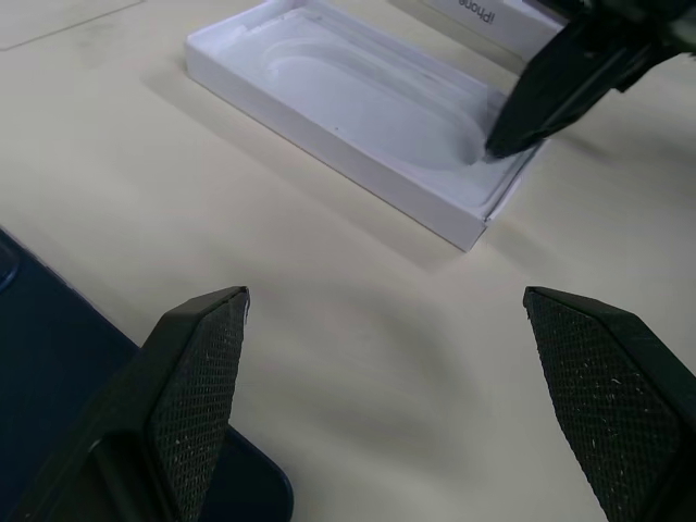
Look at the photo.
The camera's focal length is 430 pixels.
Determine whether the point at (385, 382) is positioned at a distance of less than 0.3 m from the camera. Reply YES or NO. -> YES
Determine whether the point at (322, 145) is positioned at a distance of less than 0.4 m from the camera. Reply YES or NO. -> YES
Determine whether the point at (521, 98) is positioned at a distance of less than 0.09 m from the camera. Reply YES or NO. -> NO
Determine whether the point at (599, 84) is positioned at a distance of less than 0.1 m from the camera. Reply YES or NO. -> NO
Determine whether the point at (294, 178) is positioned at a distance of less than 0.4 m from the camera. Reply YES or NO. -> YES
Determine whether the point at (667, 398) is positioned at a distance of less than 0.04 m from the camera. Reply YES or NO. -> NO
